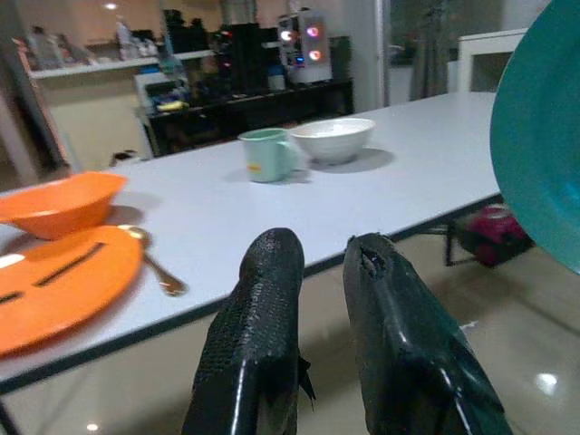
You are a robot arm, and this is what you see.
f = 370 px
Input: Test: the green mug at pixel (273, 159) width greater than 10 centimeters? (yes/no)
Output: no
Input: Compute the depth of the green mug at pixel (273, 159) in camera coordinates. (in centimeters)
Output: The distance from the camera to the green mug at pixel (273, 159) is 60.3 centimeters.
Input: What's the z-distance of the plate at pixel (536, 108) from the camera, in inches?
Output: Along the camera's viewing axis, the plate at pixel (536, 108) is 9.9 inches out.
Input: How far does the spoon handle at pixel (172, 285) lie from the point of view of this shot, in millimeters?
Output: The estimated depth of the spoon handle at pixel (172, 285) from the camera is 353 millimeters.
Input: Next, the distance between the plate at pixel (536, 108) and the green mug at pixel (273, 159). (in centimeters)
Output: The distance of the plate at pixel (536, 108) from the green mug at pixel (273, 159) is about 40.4 centimeters.
